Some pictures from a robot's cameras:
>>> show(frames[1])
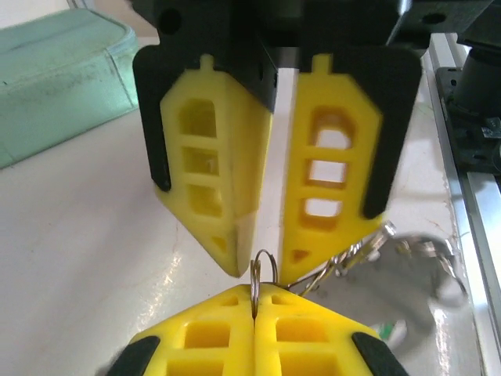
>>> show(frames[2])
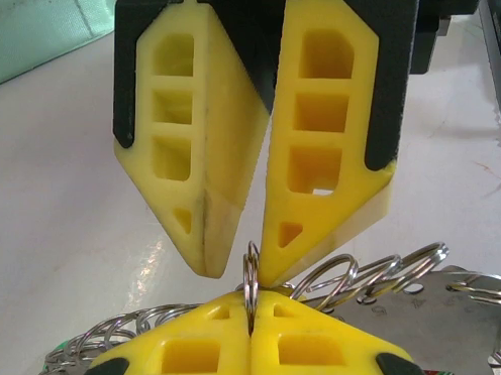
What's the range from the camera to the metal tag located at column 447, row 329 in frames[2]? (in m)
0.119 metres
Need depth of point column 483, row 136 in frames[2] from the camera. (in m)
0.263 metres
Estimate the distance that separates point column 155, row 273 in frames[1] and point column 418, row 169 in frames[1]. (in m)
0.253 metres
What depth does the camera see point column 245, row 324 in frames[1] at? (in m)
0.068 metres
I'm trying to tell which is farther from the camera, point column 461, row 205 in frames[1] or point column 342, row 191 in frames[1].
Point column 461, row 205 in frames[1]
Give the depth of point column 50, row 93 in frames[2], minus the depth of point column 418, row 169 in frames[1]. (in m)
0.072 metres
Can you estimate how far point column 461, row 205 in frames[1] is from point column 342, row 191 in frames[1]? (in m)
0.239 metres
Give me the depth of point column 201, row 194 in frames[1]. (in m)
0.091 metres
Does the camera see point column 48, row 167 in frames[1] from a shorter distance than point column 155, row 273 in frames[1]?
No
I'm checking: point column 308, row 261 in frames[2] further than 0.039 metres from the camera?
Yes
